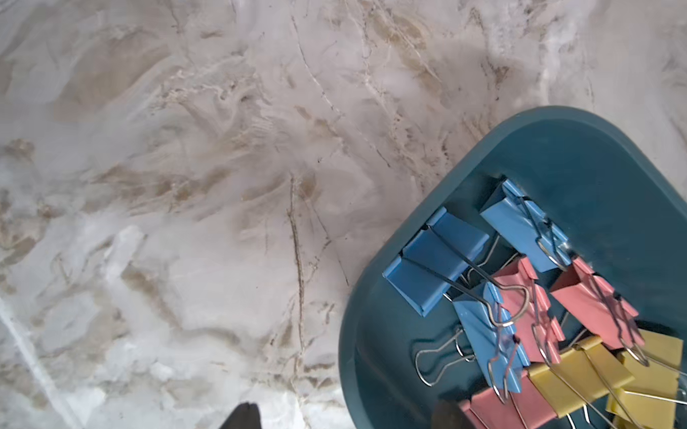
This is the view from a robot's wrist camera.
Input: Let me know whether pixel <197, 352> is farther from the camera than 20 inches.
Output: No
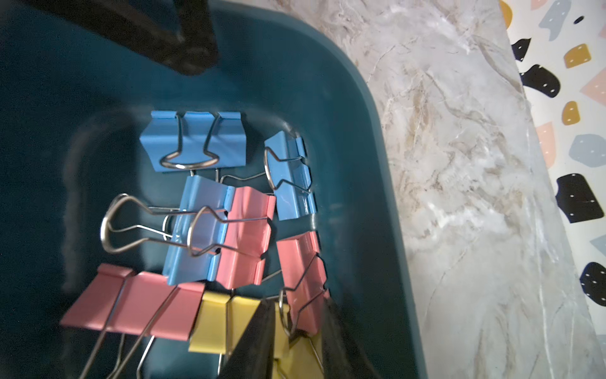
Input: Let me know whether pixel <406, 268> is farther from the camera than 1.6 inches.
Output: Yes
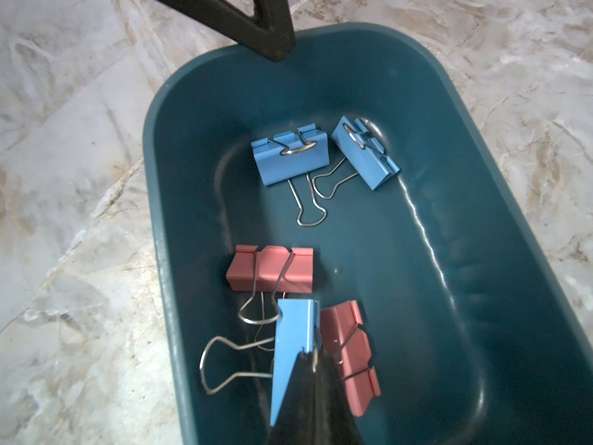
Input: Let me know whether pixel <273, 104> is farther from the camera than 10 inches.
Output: No
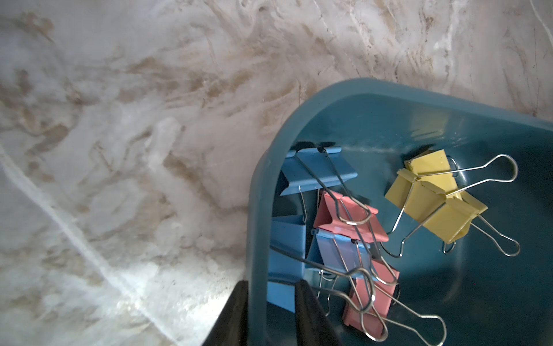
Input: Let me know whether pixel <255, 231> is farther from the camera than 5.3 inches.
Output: No
